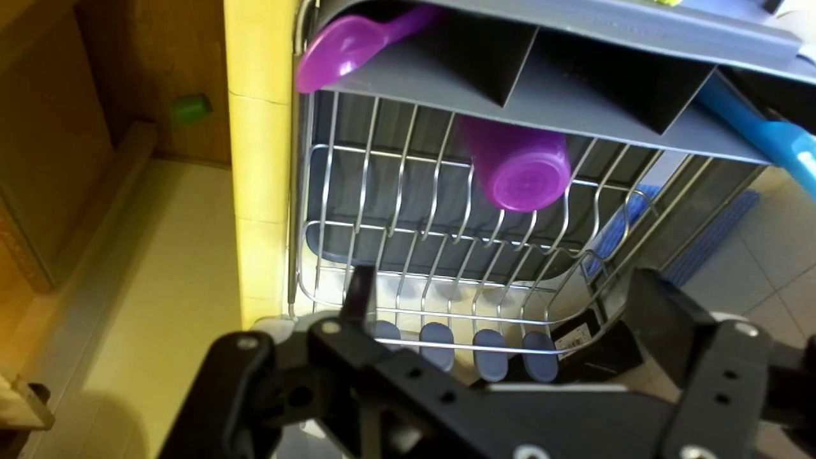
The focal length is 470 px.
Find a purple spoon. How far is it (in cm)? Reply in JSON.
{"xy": [347, 48], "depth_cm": 21.8}
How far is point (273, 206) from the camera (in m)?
0.486
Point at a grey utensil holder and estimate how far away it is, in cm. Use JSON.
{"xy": [433, 83], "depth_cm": 24.7}
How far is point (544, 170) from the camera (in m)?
0.293
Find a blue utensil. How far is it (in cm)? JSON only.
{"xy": [790, 149], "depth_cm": 26.5}
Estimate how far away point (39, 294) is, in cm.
98.8
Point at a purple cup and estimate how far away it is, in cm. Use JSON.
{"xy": [521, 167], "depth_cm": 29.2}
